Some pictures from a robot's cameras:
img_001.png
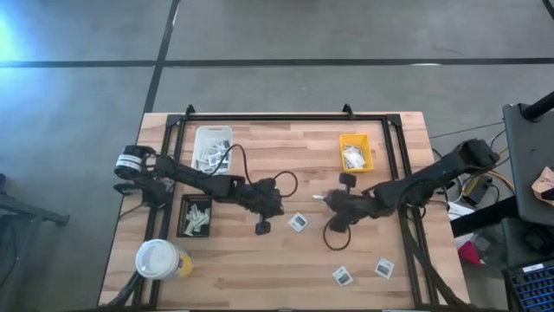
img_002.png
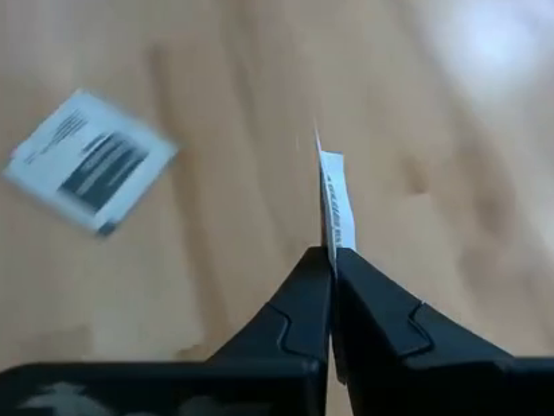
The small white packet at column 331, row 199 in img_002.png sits 116mm from the camera.
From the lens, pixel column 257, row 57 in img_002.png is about 243mm away.
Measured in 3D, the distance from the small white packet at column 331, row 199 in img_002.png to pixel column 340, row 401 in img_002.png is 115mm.
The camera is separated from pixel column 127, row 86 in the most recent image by 222mm.
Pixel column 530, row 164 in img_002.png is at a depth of 255mm.
